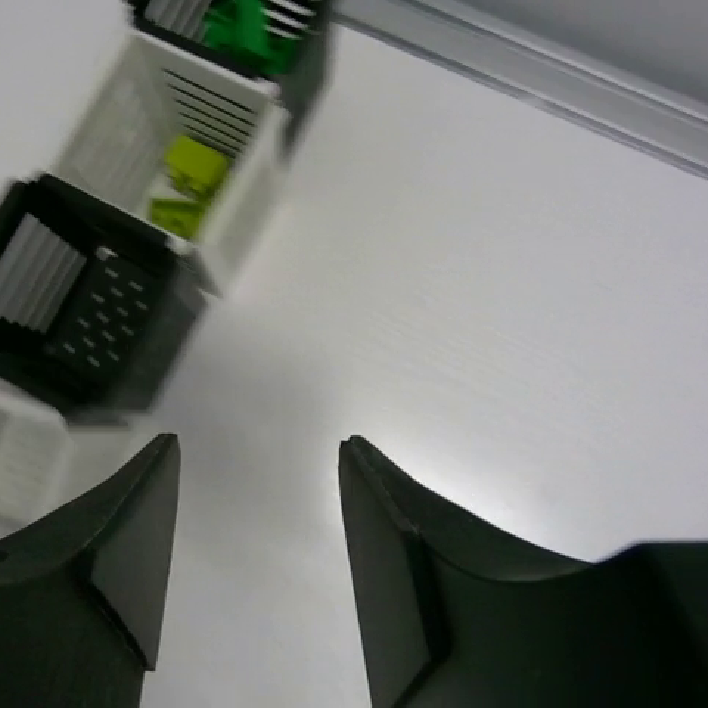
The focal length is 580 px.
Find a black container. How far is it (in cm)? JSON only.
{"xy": [73, 301], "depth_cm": 34.5}
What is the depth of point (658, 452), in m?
0.329
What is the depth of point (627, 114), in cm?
35.9
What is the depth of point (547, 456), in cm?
33.1
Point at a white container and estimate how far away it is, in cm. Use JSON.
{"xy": [161, 95], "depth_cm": 30.1}
